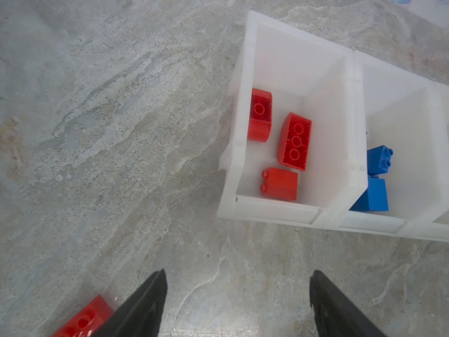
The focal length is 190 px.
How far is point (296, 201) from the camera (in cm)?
24.2
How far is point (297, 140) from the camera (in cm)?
23.4
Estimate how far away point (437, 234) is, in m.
0.247
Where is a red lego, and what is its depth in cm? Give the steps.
Location: (293, 145)
Edges: (290, 166), (297, 115)
Size in the image = √((297 − 290)² + (166 − 115)²) = 51 px
Real size ≈ 6.2 cm
Depth = focal length × real size ÷ size in the image = 190 × 6.2 ÷ 51 = 23.1 cm
